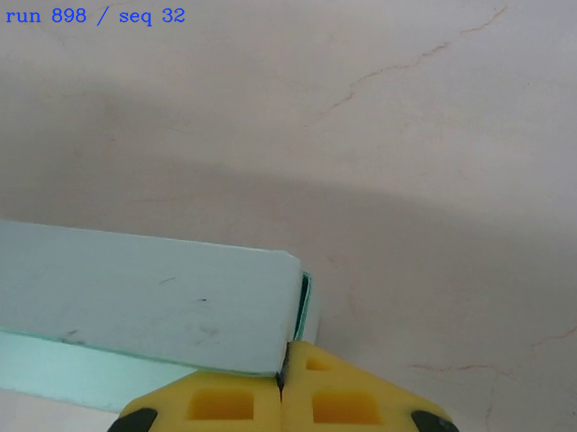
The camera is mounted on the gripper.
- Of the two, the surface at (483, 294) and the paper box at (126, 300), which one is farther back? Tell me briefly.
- The more distant is the surface at (483, 294).
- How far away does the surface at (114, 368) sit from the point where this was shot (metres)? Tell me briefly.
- Around 0.081 meters.
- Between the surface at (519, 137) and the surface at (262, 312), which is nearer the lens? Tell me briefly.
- The surface at (262, 312), it seems.
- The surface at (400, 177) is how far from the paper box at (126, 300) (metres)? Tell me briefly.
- approx 0.166 meters
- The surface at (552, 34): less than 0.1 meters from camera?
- No
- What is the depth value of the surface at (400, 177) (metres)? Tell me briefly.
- 0.217 meters from the camera.
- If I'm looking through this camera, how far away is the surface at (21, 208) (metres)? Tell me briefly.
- Depth: 0.231 meters.
